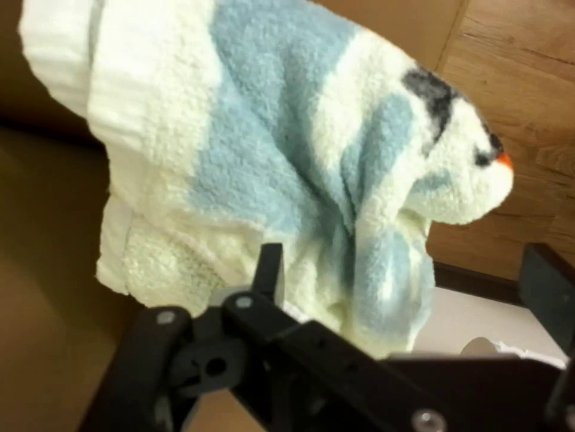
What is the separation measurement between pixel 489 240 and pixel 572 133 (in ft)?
0.940

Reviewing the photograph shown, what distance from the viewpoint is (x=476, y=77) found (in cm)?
84.4

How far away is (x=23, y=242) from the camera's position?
32.3cm

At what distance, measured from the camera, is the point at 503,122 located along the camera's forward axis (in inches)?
34.63

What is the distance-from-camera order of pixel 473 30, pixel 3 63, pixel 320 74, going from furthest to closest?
1. pixel 473 30
2. pixel 3 63
3. pixel 320 74

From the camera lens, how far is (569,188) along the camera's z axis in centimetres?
94.0

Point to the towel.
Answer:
(273,138)

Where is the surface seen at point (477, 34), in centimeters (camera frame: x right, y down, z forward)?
(36.2, -34.7, 81.4)

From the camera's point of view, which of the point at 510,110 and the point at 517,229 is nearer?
the point at 510,110

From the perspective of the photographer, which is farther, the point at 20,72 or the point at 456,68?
the point at 456,68

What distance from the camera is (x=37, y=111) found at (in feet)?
1.469

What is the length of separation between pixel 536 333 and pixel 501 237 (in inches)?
9.42

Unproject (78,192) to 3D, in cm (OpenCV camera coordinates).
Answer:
(-17.8, -2.0, 39.2)

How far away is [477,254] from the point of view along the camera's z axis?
0.998 m

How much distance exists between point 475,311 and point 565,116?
46.6 centimetres

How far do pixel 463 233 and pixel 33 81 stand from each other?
2.813 ft

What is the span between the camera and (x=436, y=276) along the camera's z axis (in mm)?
1002

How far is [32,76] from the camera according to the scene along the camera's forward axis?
423 mm
